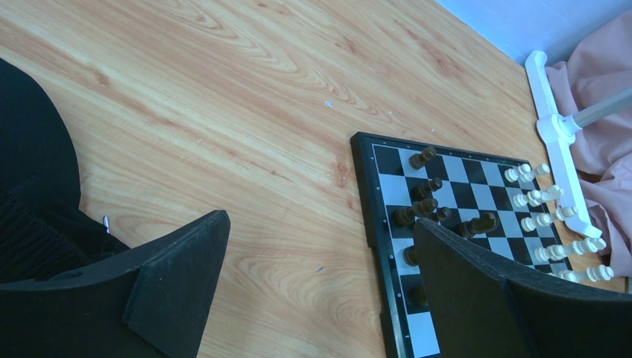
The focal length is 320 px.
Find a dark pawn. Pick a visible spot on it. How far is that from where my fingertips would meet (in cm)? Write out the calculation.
Where the fingertips would meet: pixel (320, 222), depth ≈ 14.9 cm
Dark pawn: pixel (417, 160), depth ≈ 32.7 cm
Ahead = object depth - fingertip depth = 32.7 - 14.9 = 17.8 cm
Right of the fingertips ≈ 9.8 cm
Down from the fingertips ≈ -4.0 cm
Distance = sqrt(ahead^2 + right^2 + down^2) = sqrt(17.8^2 + 9.8^2 + (-4.0)^2) = 20.7 cm
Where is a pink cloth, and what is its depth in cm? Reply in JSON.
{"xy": [586, 78], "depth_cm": 54.4}
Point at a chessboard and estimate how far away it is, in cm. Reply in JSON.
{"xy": [477, 192], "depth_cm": 36.2}
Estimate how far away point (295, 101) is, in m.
0.319
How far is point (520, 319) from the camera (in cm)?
6.8
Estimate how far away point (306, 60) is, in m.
0.350
